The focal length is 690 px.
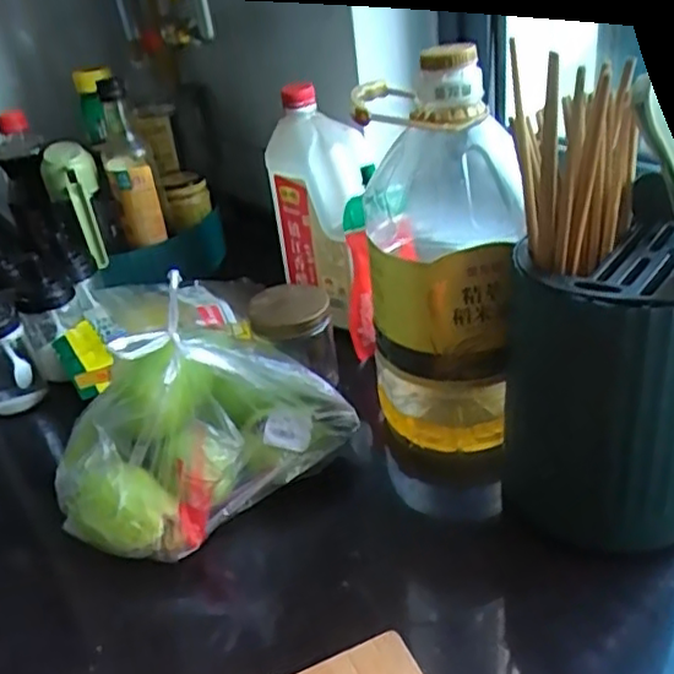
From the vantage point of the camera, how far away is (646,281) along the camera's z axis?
17.13 inches

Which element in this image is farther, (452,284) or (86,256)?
(86,256)

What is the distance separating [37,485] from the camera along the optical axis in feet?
2.526

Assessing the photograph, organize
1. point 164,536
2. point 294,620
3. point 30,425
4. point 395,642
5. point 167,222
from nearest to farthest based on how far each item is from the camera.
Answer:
point 395,642 < point 164,536 < point 294,620 < point 30,425 < point 167,222

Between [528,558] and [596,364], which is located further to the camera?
[528,558]

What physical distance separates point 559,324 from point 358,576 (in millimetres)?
347

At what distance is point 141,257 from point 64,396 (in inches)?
8.04

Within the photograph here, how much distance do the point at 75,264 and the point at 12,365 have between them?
13.0 cm

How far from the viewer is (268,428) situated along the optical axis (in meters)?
0.576

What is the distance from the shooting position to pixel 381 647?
0.442 meters

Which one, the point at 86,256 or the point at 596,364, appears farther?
the point at 86,256

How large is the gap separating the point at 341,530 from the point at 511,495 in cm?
17.0

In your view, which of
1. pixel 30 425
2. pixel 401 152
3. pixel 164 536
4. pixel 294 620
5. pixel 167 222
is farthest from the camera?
pixel 167 222

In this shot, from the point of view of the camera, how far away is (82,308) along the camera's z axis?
0.779 metres

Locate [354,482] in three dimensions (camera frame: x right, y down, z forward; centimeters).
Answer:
(1.7, 13.7, 65.4)

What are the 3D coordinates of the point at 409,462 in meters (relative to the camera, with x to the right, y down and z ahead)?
(0.068, 0.118, 0.650)

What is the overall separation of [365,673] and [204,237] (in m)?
0.628

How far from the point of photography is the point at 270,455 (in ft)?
1.871

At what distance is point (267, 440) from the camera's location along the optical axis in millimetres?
573

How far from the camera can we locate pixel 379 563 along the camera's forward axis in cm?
68.1

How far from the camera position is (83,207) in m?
0.819

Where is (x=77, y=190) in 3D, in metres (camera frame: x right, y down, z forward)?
(-0.302, -0.170, 0.806)

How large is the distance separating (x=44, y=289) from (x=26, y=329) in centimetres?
4.5
